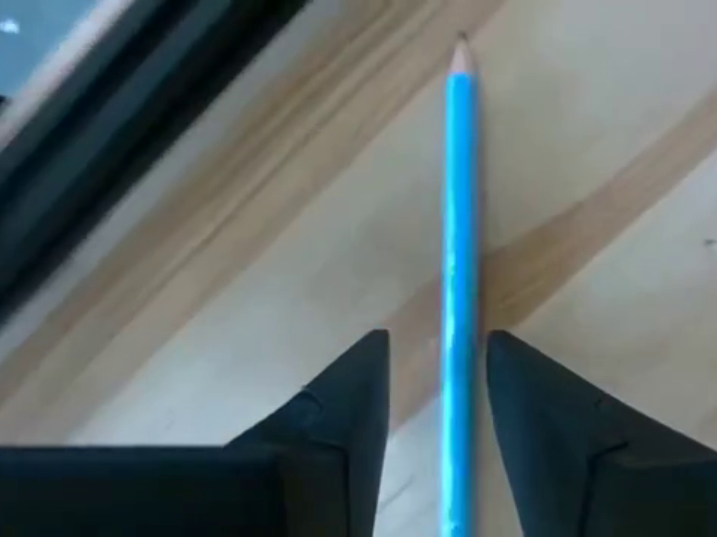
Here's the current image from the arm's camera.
Measured from the fingertips in the gripper frame, the blue pencil at x=459, y=269 lies 0.3 centimeters right, 1.8 centimeters up and 0.9 centimeters forward.
